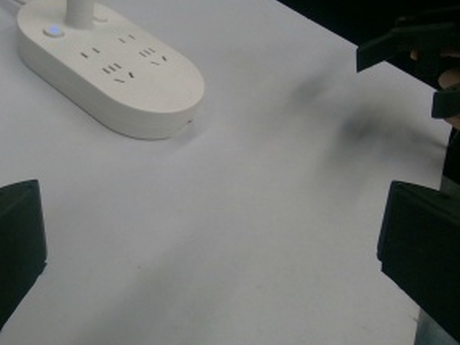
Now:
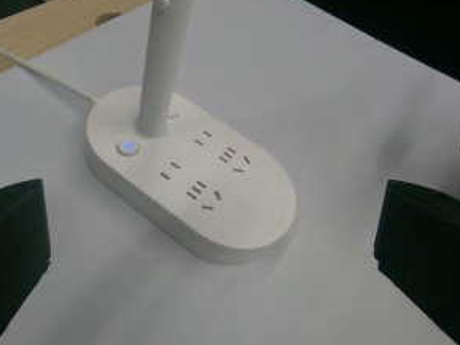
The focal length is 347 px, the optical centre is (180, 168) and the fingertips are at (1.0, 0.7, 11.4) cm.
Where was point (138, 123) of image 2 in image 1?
[66, 17]
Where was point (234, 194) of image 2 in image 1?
[147, 76]
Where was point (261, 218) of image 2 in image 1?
[170, 94]
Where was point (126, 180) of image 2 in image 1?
[47, 53]
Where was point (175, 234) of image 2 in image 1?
[87, 105]
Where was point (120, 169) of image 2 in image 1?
[43, 44]
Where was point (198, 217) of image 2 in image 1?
[109, 85]
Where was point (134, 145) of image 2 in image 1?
[59, 31]
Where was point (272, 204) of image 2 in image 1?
[182, 88]
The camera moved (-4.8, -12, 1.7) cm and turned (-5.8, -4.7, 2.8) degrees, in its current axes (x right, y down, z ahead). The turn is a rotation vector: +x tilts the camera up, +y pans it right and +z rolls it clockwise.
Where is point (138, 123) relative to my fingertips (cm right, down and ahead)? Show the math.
In image 1: (66, 17)
Lens distortion: small
Corrected for the turn = (66, 17) rotated by (5.8, 4.7, -2.8) degrees = (84, -17)
Disparity in y = -17 − 123 = -140 px
Pixels from centre = -17 − 168 = -185 px
Depth = (focal length × move down − pixels from centre × move ahead) / disparity = (347 × (-12) − (-185) × 1.7) / (-140) = (-4164 − (-314.5)) / (-140) = -3849.5 / (-140) = 27.5 cm
Right of the camera = (x − centre x) × depth / focal length = (138 − 180) × 27.5 / 347 = -3.3 cm
Down from the camera = (y − centre y) × depth / focal length = (123 − 168) × 27.5 / 347 = -3.6 cm
Offset = (right, down, depth) − fingertips = (-3.3, -3.6, 27.5) − (1.0, 0.7, 11.4) = (-4.3, -4.3, 16.1) cm
Between the fingers? no
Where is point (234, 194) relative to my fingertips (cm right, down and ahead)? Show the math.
In image 1: (147, 76)
Lens distortion: small
Corrected for the turn = (147, 76) rotated by (5.8, 4.7, -2.8) degrees = (170, 39)
Disparity in y = 39 − 194 = -155 px
Pixels from centre = 39 − 168 = -129 px
Depth = (focal length × move down − pixels from centre × move ahead) / disparity = (347 × (-12) − (-129) × 1.7) / (-155) = (-4164 − (-219.3)) / (-155) = -3944.7 / (-155) = 25.4 cm
Right of the camera = (x − centre x) × depth / focal length = (234 − 180) × 25.4 / 347 = 4.0 cm
Down from the camera = (y − centre y) × depth / focal length = (194 − 168) × 25.4 / 347 = 1.9 cm
Offset = (right, down, depth) − fingertips = (4.0, 1.9, 25.4) − (1.0, 0.7, 11.4) = (3.0, 1.2, 14.0) cm
Between the fingers? no
